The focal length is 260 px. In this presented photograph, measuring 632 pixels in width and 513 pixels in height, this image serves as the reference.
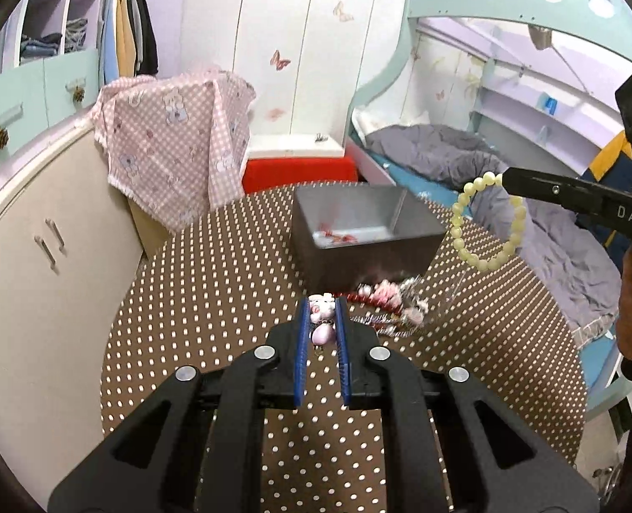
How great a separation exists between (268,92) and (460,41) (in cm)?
148.1

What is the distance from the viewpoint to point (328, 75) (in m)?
1.305

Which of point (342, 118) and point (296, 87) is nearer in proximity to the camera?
point (296, 87)

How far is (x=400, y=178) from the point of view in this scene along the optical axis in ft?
3.707

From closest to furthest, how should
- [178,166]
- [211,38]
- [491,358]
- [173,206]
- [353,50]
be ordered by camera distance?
[491,358]
[178,166]
[173,206]
[211,38]
[353,50]

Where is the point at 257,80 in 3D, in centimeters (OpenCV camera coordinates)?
(-35.5, -103.3, 123.9)

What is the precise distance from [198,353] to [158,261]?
0.407 ft

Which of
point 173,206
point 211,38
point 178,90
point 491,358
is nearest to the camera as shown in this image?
point 491,358

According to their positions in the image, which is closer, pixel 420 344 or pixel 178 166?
pixel 420 344

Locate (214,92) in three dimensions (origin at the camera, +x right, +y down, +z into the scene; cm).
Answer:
(-33.5, -52.7, 66.6)

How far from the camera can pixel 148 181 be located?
31.20 inches

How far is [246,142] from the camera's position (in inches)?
48.43

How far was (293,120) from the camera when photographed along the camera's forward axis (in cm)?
147.7

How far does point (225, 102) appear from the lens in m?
0.759

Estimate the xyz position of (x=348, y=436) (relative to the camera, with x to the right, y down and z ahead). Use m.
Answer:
(0.022, 0.132, 0.152)

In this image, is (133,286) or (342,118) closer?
(133,286)

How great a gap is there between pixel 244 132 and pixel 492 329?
4.311ft

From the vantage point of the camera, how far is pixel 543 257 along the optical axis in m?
0.658

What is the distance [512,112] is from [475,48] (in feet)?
1.917

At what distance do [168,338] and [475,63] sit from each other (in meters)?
2.393

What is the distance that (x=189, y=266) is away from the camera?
0.824 feet

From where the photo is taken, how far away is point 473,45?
1167 millimetres

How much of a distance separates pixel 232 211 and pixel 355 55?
1.539 meters
